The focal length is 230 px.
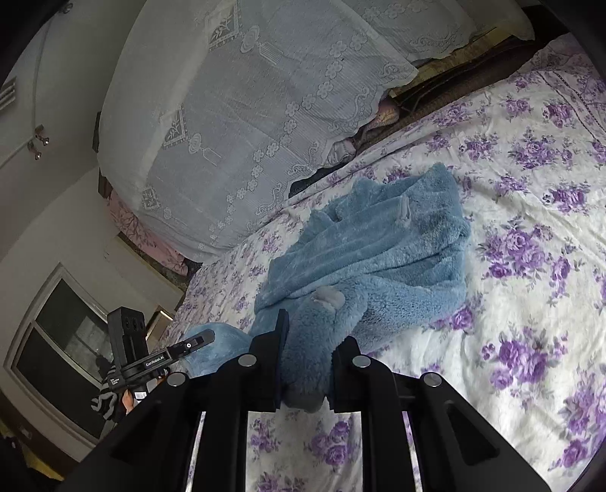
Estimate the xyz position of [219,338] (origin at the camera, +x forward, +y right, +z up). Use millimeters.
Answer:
(301, -121, -114)

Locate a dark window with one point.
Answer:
(64,341)

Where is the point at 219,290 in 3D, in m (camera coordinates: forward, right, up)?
(0.796, -0.305, -0.116)

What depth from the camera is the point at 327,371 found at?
8.8 centimetres

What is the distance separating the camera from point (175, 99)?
64.2 centimetres

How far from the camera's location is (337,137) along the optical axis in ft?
2.005

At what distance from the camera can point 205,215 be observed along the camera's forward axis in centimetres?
101.7

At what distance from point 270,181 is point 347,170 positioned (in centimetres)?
41.0

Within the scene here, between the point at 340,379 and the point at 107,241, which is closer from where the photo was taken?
the point at 340,379

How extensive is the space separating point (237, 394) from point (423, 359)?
0.155m

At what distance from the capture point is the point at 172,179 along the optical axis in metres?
0.907

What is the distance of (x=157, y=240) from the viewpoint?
1598mm

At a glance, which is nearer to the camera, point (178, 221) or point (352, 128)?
point (352, 128)

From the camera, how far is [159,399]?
2.11 inches

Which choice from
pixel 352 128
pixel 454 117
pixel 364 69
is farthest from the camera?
pixel 352 128

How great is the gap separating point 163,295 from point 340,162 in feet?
6.126

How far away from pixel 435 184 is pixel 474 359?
0.228m

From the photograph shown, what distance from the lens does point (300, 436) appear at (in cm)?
18.6
